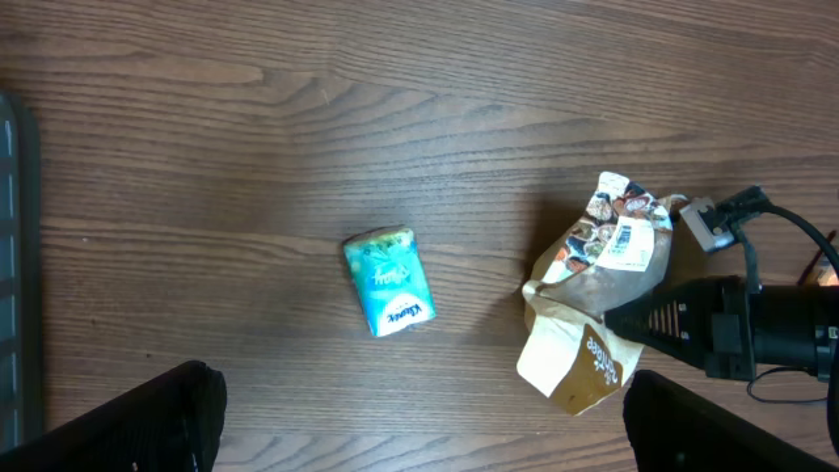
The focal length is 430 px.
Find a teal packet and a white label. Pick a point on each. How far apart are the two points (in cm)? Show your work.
Teal packet: pixel (383, 257), depth ≈ 31.0 cm
White label: pixel (627, 251), depth ≈ 32.8 cm
Offset in the image plane ≈ 18.7 cm
Depth offset = 32.8 − 31.0 = 1.8 cm
Straight-line distance = √(offset in the image plane² + depth offset²) = √(18.7² + 1.8²) = 18.8 cm
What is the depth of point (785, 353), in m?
0.276
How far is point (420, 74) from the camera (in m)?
0.331
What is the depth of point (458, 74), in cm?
33.6
